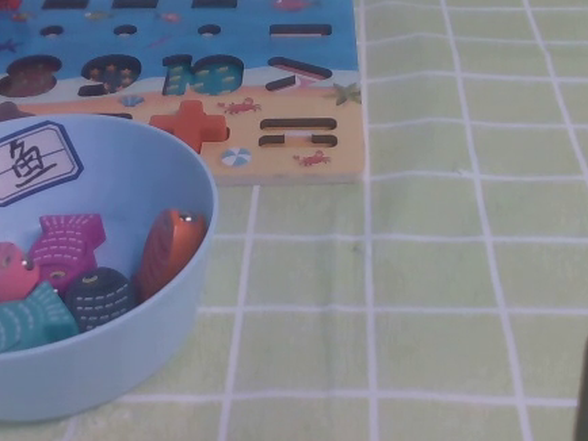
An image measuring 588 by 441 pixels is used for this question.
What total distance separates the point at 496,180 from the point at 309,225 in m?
0.09

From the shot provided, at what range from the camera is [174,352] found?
0.998 ft

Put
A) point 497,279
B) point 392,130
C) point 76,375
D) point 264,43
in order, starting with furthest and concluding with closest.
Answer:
1. point 264,43
2. point 392,130
3. point 497,279
4. point 76,375

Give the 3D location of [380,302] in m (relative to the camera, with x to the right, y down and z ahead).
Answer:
(0.034, 0.032, 0.321)

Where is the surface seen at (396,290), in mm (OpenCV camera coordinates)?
(41, 28, 325)

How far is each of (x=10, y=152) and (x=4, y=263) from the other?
52 millimetres

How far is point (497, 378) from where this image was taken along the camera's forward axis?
0.935ft

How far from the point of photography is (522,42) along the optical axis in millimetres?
468

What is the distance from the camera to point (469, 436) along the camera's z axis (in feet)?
0.88

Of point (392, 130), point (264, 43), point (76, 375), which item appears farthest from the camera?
point (264, 43)

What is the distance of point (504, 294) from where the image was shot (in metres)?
0.32

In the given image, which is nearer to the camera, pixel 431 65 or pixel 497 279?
pixel 497 279

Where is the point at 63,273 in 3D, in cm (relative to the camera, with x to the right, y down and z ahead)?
(-8.9, 2.1, 32.1)

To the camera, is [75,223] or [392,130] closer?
[75,223]

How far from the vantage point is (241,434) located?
0.28 meters

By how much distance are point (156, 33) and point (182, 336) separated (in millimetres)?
243

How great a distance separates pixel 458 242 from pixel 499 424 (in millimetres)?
93

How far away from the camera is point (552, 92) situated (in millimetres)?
425

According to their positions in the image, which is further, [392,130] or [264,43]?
[264,43]

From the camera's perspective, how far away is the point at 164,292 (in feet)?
0.87

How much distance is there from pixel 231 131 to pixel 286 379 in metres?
0.15

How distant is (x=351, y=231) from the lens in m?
0.35

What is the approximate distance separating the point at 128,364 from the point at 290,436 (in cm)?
6.0
